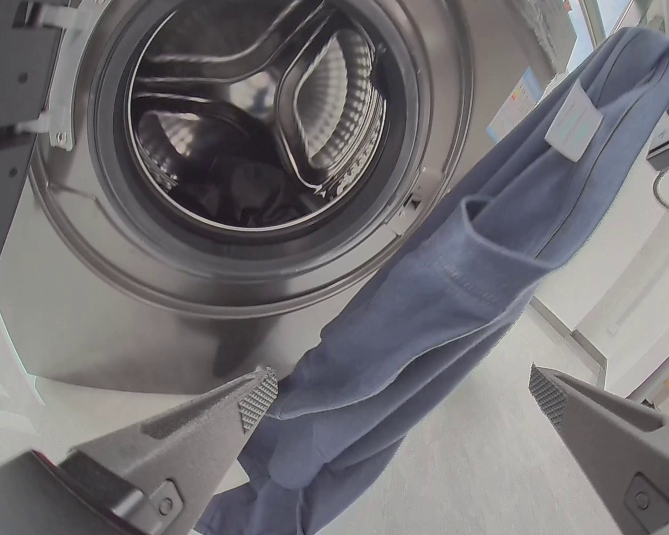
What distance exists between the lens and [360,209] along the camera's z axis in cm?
34.3

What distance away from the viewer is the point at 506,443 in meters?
0.645

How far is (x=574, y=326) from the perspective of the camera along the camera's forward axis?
1686 mm

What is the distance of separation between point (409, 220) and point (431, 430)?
0.567 meters

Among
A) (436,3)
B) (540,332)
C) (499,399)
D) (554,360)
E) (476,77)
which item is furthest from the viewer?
(540,332)

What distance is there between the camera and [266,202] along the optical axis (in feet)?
1.318

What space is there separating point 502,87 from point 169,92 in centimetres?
52.1

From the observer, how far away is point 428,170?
1.035 feet

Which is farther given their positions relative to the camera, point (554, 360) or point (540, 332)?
point (540, 332)

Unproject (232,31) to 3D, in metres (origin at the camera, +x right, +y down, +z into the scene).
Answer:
(-0.189, -0.371, 0.339)

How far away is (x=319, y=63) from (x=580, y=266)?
243.6 centimetres

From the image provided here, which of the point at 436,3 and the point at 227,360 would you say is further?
the point at 227,360

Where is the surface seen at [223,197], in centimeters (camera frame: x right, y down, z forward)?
(-16.5, -9.8, 38.7)

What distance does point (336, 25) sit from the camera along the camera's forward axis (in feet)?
1.239

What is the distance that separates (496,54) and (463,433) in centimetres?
84.7

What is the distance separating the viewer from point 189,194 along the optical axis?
0.380 metres

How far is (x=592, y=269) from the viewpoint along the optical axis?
1.580m

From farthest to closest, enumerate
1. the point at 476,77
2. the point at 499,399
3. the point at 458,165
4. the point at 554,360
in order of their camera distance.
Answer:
the point at 554,360
the point at 499,399
the point at 458,165
the point at 476,77

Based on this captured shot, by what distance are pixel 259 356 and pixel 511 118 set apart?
0.531m

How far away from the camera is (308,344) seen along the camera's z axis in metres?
0.468

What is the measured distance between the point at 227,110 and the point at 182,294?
32.4 cm

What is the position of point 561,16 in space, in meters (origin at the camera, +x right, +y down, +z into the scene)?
(0.283, -0.333, 0.179)

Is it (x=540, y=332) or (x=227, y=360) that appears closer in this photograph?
(x=227, y=360)
